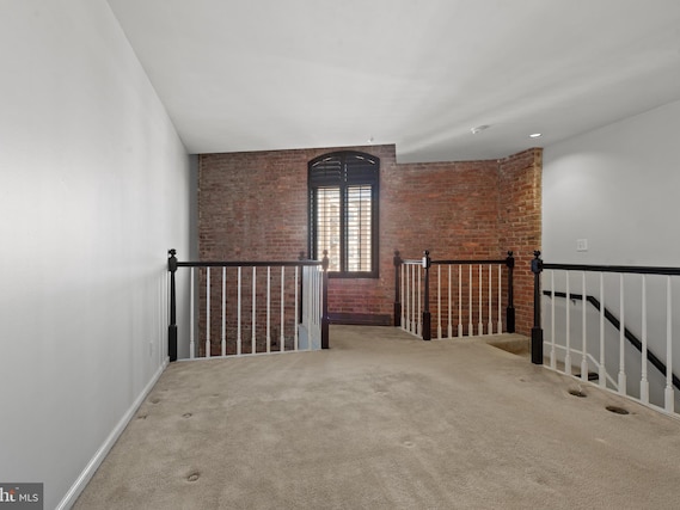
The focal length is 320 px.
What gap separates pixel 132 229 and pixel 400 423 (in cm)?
214

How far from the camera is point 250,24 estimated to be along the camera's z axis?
203cm

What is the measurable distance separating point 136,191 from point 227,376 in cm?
161

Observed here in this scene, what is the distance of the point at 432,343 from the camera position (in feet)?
12.6

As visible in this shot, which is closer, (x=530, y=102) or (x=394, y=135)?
(x=530, y=102)

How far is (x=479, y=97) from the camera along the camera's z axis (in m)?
2.89

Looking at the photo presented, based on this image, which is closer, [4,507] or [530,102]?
[4,507]

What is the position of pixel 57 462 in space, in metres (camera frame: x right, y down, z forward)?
(-1.13, 0.84, 1.31)

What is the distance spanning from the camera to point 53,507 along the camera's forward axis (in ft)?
4.16

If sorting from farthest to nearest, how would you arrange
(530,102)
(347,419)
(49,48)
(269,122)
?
(269,122) → (530,102) → (347,419) → (49,48)

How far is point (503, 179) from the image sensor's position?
4.80 metres

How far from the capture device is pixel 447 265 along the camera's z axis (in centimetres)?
487

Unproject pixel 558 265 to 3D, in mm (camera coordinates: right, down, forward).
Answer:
(1929, 95, 2821)

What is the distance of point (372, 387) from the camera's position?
249cm

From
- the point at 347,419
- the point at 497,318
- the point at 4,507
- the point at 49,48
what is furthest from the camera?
the point at 497,318

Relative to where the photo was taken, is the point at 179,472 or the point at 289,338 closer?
the point at 179,472

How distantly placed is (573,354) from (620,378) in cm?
174

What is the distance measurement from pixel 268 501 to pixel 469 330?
146 inches

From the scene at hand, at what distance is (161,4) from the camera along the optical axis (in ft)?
6.18

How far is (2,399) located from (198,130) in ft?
11.0

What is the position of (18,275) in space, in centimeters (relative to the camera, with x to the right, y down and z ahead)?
(-109, 7, 111)

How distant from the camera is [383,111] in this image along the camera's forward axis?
324 centimetres

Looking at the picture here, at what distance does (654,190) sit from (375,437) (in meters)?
3.60
